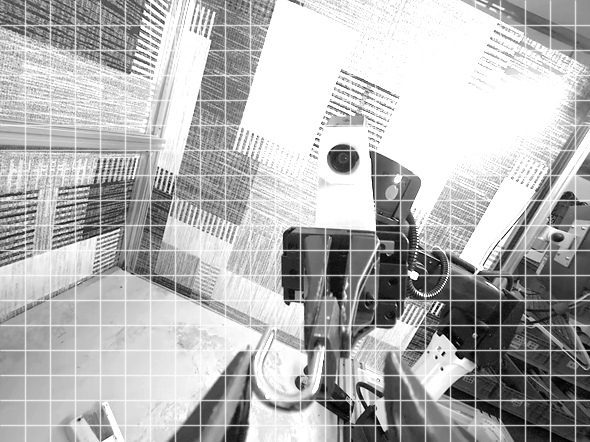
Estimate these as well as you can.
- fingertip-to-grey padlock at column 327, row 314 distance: 3cm
